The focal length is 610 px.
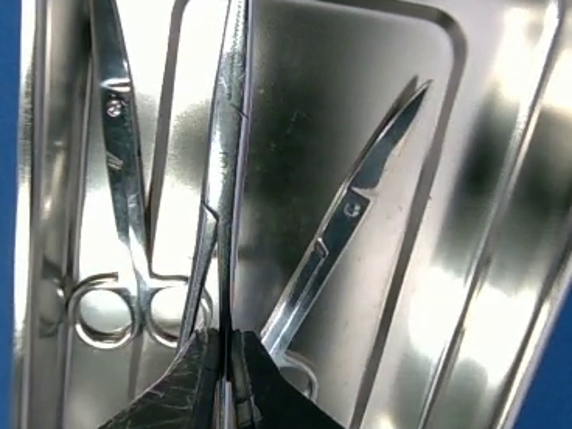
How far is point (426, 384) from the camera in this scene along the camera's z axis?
9.37 inches

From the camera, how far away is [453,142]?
0.21 m

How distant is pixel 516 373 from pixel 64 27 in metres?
0.18

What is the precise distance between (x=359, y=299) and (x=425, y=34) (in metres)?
0.09

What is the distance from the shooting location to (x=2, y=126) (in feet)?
0.64

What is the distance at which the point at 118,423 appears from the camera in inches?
3.27

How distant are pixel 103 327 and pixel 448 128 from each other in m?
0.14

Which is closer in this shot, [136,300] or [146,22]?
[146,22]

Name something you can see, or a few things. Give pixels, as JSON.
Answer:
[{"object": "thin steel instrument", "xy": [233, 117]}]

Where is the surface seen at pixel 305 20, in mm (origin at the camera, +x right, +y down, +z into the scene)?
(6, -59, 193)

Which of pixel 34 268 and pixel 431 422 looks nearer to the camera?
pixel 34 268

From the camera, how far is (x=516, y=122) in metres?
0.21

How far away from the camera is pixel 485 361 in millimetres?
225

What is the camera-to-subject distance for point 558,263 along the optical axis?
19.7cm

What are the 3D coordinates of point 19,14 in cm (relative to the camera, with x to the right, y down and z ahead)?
(-8.2, -6.2, 18.5)

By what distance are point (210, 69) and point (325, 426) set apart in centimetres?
13.8

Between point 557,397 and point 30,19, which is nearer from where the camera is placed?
point 30,19

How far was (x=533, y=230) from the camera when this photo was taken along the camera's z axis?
207mm
